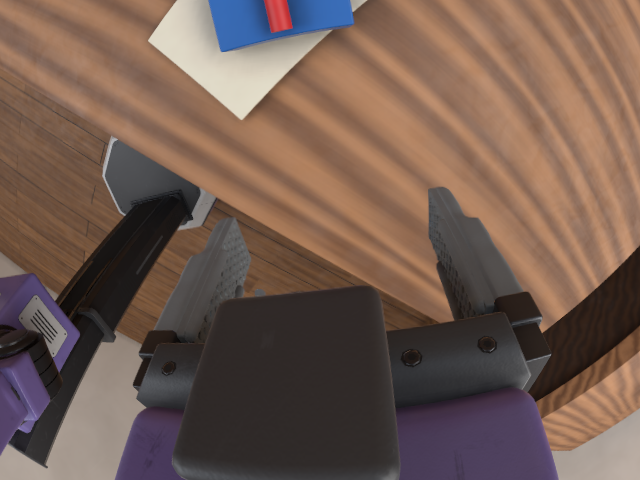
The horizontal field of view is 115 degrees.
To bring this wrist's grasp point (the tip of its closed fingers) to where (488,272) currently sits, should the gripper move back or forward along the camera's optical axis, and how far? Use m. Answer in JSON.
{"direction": "back", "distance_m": 0.067}

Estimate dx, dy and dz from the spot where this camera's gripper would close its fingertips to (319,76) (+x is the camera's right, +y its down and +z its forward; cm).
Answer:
(-0.7, -16.4, 14.7)

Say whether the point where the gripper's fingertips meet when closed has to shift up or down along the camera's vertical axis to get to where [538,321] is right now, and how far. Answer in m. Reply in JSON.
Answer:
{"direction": "down", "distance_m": 0.030}

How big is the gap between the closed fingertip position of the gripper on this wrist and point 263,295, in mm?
102

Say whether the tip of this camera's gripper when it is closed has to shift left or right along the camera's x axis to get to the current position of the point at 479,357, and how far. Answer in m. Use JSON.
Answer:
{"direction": "right", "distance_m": 0.028}

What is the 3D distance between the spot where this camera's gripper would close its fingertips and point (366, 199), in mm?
240

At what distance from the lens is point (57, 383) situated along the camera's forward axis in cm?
31.4

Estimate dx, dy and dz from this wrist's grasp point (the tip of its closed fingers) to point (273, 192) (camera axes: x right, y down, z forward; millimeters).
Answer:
(-64, -51, 229)

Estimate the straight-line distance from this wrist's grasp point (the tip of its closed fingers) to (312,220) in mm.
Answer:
252

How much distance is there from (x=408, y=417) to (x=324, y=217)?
358 mm

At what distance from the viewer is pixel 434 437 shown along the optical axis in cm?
4.8

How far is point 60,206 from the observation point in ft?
4.584

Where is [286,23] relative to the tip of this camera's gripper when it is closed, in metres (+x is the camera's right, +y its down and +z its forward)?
(-0.033, -0.164, 0.054)

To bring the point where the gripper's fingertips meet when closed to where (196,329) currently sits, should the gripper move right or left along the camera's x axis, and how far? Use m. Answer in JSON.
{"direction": "left", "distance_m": 0.049}

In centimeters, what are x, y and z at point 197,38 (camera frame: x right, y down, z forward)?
(-12.9, -21.2, 27.2)

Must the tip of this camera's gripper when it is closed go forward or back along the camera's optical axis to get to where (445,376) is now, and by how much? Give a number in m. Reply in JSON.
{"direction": "back", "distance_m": 0.099}

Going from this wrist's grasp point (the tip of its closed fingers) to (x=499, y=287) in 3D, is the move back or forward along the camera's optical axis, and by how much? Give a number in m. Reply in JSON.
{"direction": "back", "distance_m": 0.072}

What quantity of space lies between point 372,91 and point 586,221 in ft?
1.315

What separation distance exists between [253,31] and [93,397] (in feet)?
7.673

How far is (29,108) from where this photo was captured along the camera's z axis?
3.458ft
